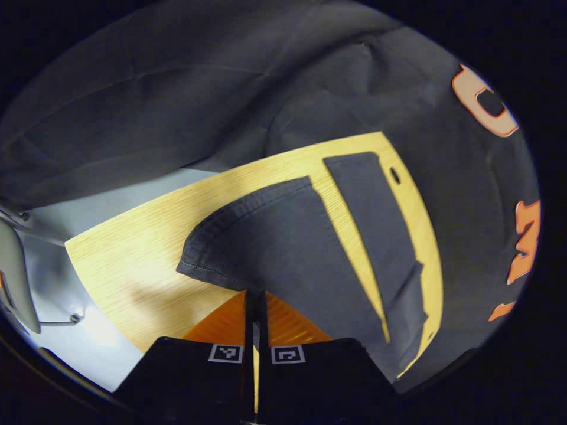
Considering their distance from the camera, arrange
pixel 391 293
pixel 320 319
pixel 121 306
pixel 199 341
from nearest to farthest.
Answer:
pixel 199 341 → pixel 121 306 → pixel 320 319 → pixel 391 293

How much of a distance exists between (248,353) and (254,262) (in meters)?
0.13

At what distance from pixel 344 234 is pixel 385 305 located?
0.19 metres

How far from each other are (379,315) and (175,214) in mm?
359

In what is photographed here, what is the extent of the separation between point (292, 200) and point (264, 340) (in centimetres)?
18.3

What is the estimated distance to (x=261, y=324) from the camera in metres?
0.09

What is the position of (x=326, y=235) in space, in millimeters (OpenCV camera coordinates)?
(58, 34, 245)

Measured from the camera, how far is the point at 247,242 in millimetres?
187

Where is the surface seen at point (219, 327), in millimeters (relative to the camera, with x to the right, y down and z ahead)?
(-32, 71, 81)

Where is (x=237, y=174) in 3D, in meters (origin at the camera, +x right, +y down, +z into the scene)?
(-0.052, -0.051, 0.210)

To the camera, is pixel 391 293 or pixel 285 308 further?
pixel 391 293

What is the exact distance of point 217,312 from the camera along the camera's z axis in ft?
0.32

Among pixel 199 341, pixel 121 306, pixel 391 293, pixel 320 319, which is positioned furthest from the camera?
pixel 391 293

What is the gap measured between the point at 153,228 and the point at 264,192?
12.9cm

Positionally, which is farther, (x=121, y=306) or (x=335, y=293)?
(x=335, y=293)

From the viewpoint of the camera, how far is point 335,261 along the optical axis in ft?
0.79

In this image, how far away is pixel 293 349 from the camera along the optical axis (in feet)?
0.20

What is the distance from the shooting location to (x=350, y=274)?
0.810 feet

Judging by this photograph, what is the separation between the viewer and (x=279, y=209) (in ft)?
0.72

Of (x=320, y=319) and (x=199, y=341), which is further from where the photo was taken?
(x=320, y=319)

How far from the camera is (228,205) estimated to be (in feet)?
0.62

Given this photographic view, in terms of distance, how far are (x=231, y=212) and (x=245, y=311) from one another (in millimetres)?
115

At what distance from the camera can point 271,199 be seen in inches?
8.56
